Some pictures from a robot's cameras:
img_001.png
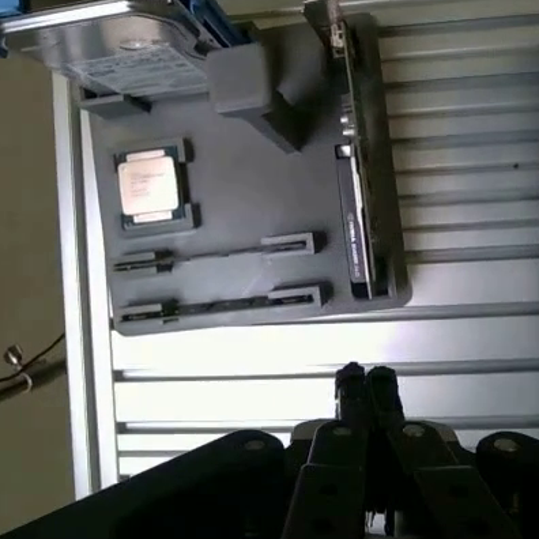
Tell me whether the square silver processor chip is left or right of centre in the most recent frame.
left
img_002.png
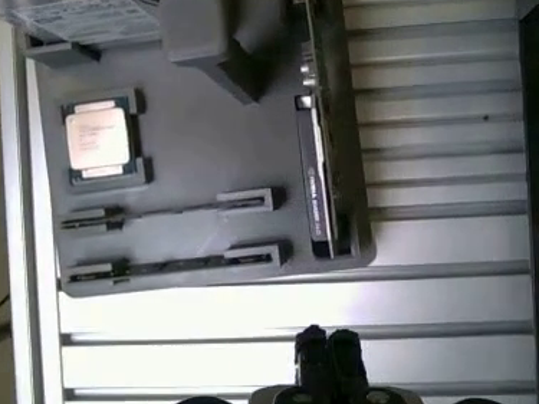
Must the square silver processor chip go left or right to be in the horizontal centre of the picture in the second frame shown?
right
